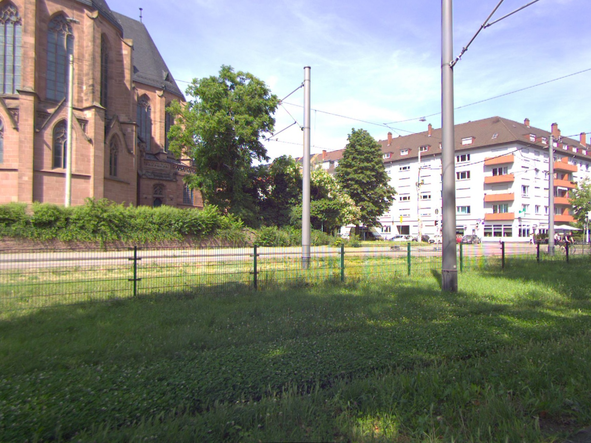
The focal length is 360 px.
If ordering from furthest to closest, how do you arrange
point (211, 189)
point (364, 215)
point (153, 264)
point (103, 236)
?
point (364, 215), point (211, 189), point (103, 236), point (153, 264)

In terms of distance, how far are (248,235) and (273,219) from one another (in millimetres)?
7377

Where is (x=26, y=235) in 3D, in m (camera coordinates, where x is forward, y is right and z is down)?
(23.93, -17.49, 0.90)

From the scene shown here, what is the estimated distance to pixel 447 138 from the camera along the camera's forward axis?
8526mm

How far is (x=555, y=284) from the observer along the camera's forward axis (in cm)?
881

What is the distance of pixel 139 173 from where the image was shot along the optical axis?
4382cm

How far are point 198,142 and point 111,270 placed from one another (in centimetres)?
2268

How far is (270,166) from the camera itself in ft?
132

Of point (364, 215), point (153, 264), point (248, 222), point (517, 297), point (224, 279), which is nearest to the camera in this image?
point (517, 297)

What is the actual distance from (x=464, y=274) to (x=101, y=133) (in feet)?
103

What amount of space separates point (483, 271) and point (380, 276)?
3.74m

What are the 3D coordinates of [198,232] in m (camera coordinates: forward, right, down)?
(29.61, -7.86, 0.84)

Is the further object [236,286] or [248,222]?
[248,222]

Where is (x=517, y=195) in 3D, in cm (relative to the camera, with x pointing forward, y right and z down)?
(5661, 3488, -388)

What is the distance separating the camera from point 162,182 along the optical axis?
45911mm

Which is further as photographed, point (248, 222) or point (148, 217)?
point (248, 222)

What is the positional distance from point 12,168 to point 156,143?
2224 centimetres

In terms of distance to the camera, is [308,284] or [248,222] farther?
[248,222]

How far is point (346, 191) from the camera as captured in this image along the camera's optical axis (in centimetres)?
5204

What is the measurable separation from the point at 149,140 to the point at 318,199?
26100mm

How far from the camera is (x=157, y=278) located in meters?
10.7

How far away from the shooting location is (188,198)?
50372 millimetres

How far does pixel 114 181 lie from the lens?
112ft
